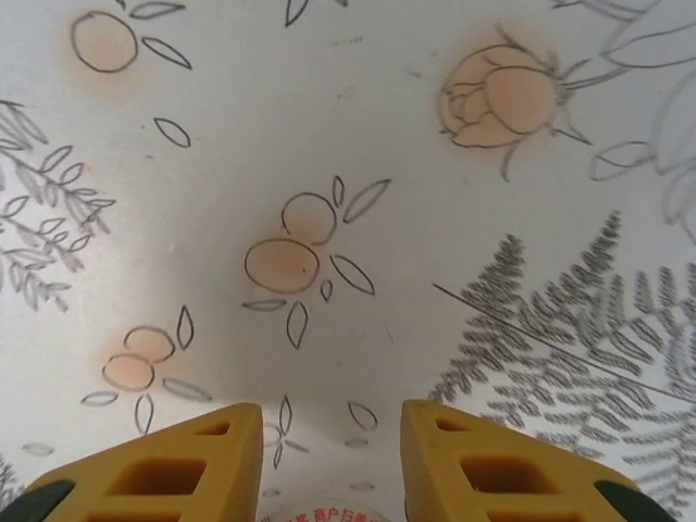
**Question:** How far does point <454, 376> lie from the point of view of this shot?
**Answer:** 0.105 meters

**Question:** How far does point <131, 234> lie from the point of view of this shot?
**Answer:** 0.079 meters

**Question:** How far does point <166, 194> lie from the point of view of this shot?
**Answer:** 0.077 meters

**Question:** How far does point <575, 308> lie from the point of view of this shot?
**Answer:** 0.100 meters

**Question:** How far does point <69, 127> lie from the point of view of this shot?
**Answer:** 0.070 meters

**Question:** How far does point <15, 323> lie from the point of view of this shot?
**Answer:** 0.084 meters

